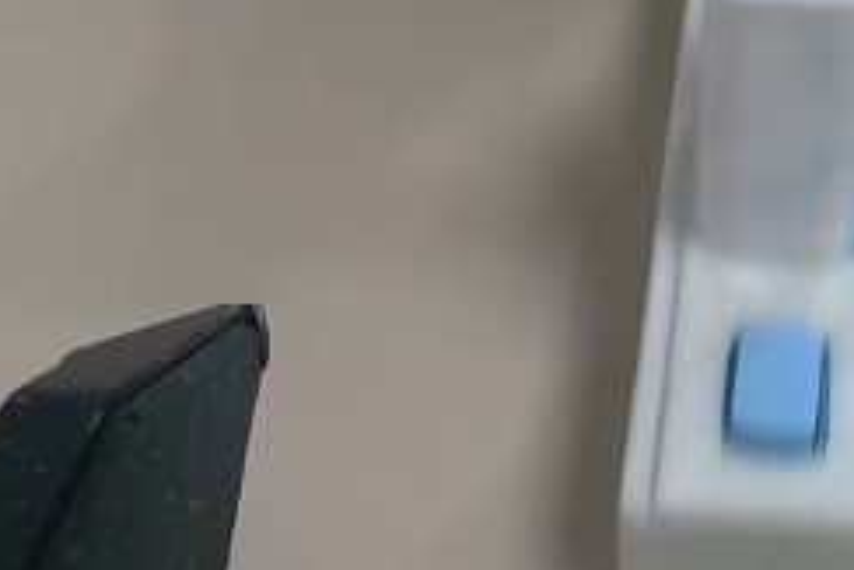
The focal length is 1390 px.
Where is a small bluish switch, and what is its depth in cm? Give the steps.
Location: (771, 393)
Opposite edges: (726, 389), (827, 389)
Size in the image = 827 - 726 = 101 px
Physical size ≈ 1.1 cm
Depth = focal length * physical size / size in the image = 1390 * 1.1 / 101 = 15.1 cm
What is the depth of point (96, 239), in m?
0.205
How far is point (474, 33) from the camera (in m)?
0.233
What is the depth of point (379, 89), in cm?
22.5
